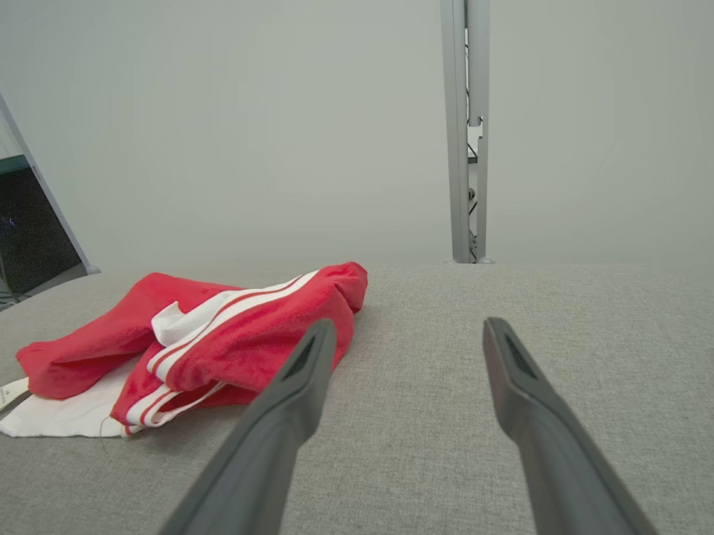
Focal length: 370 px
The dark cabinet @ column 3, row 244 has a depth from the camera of 157.7 centimetres.
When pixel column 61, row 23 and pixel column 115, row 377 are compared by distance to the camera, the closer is pixel column 115, row 377.
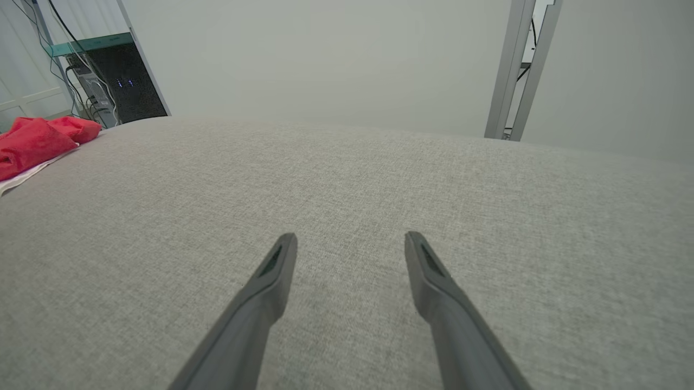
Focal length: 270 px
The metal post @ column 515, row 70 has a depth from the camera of 44.6 centimetres.
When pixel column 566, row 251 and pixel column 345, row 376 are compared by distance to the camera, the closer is pixel column 345, row 376.
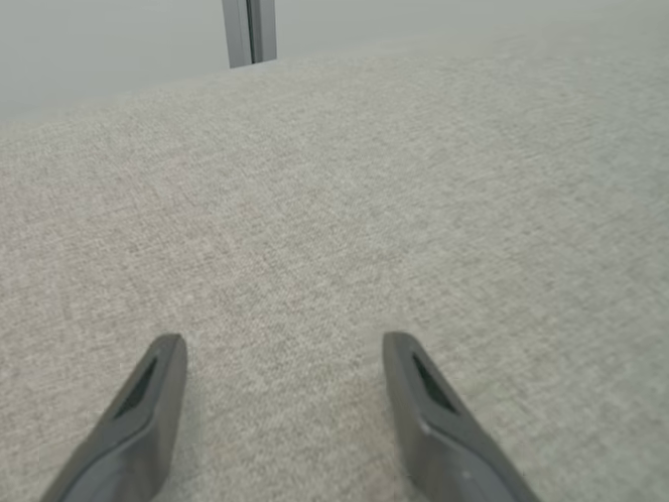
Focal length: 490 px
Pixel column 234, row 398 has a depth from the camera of 10.2 centimetres.
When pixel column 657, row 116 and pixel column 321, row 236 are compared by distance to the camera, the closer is pixel column 321, row 236.
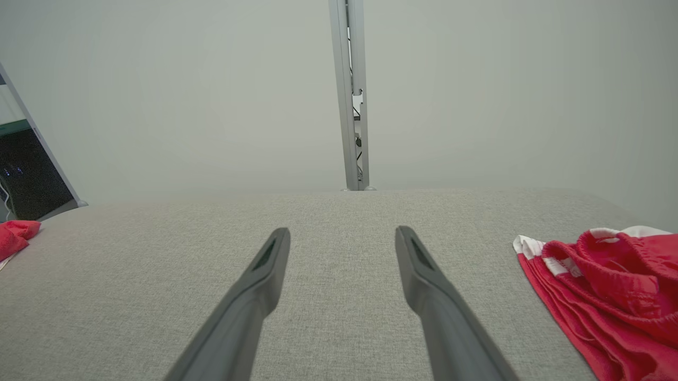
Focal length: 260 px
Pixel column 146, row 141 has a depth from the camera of 75.8 centimetres.
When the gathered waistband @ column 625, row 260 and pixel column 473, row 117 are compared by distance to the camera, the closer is the gathered waistband @ column 625, row 260.
